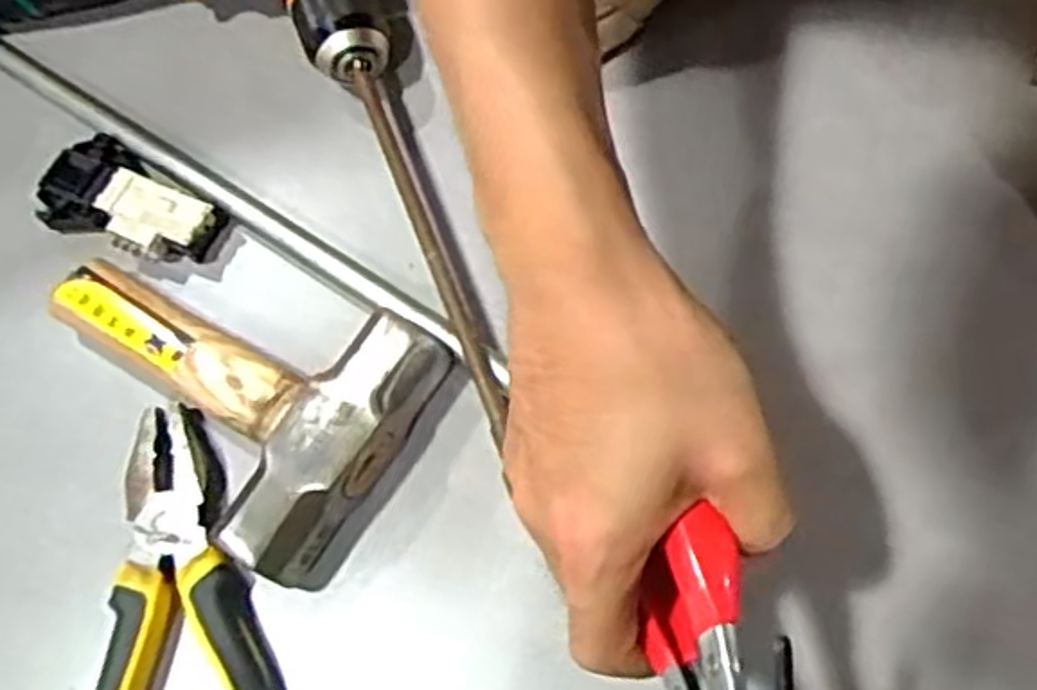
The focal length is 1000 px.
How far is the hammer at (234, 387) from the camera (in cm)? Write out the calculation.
Edge pixels: (54, 288), (384, 481)
Real span across the line of sight ~ 16.2 cm
Span in the image = sqrt((384 - 54)**2 + (481 - 288)**2) = 382 px
Depth = focal length * real span / span in the image = 1000 * 16.2 / 382 = 42.4 cm
